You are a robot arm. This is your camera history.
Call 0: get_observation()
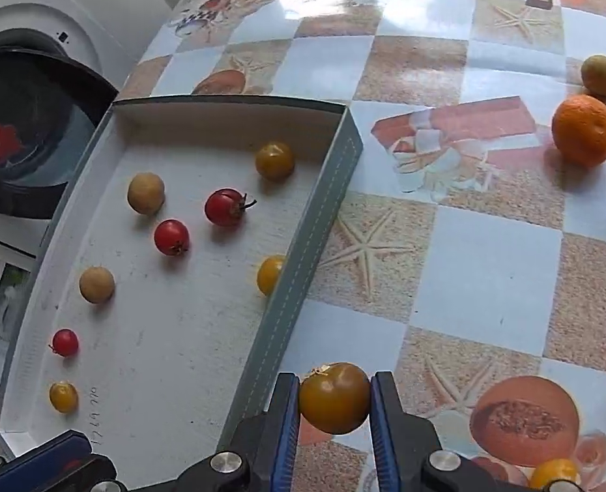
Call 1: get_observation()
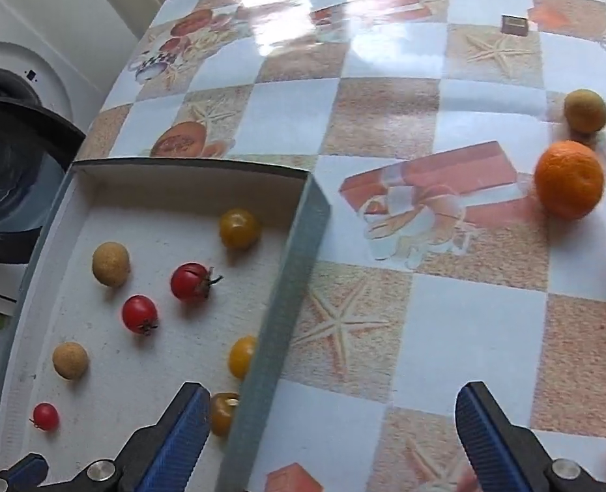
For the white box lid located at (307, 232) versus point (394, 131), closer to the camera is the white box lid located at (307, 232).
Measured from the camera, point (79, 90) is 880 mm away.
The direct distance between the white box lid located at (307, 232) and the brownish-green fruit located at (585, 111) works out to 163 mm.
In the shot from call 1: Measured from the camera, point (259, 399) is 171 mm away.
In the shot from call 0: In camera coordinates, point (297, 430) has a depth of 98 mm.
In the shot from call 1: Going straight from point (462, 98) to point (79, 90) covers 1006 mm.
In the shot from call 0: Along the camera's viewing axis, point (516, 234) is 176 mm out.
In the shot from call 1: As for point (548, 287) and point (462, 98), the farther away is point (462, 98).
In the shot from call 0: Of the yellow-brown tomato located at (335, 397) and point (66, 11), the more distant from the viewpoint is point (66, 11).
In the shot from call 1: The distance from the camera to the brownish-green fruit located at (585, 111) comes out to 166 mm.
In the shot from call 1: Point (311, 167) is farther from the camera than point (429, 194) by 32 mm.
